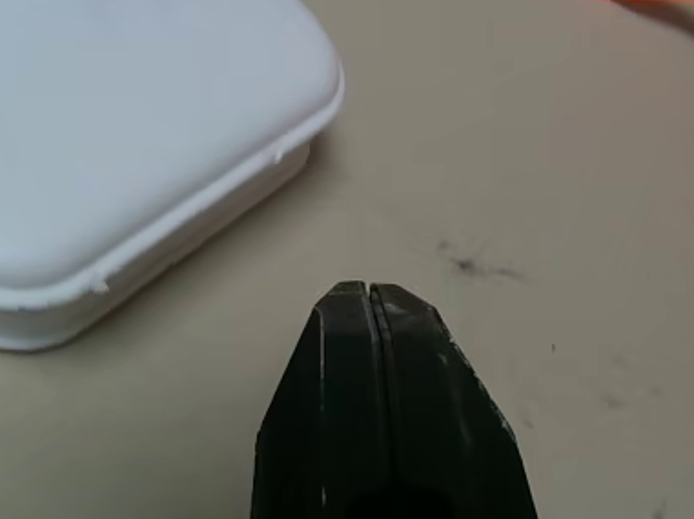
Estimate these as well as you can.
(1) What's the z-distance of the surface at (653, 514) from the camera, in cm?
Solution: 15.5 cm
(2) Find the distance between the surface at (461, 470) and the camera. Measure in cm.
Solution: 7.9 cm
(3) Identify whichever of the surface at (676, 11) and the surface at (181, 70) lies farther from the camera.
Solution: The surface at (676, 11)
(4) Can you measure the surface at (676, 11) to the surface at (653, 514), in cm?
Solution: 16.7 cm
